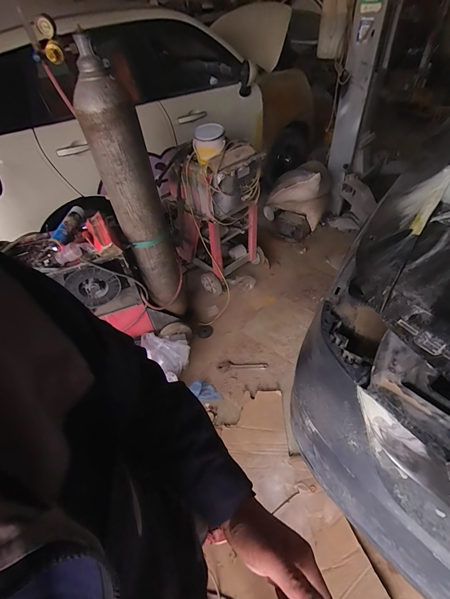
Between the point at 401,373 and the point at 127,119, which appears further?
the point at 127,119

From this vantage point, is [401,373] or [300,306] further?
[300,306]

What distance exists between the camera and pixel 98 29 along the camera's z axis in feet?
6.514

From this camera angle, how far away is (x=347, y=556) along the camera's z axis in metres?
1.143

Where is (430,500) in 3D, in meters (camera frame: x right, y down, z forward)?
(0.418, 0.409, 0.617)

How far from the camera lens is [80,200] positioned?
2051mm

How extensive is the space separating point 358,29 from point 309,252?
139.5 centimetres

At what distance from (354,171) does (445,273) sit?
2116 millimetres

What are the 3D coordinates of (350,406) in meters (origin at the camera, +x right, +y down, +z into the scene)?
(0.287, 0.246, 0.694)

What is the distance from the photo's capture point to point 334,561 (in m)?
1.134

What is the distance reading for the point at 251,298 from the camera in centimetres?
212.5

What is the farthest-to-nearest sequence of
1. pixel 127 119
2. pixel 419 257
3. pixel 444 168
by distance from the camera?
1. pixel 127 119
2. pixel 444 168
3. pixel 419 257

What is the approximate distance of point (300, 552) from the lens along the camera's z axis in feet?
1.137

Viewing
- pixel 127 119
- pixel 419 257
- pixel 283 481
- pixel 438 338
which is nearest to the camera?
pixel 438 338

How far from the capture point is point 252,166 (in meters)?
1.694

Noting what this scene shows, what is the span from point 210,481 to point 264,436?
1206 millimetres

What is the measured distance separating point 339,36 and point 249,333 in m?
1.936

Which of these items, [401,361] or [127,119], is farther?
[127,119]

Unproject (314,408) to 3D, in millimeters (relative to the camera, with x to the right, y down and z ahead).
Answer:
(229, 280, 775)

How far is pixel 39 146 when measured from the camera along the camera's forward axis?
1827mm

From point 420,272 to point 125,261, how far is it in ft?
4.125

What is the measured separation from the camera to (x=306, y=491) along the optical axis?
1298 millimetres

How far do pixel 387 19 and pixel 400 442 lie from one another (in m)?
2.288
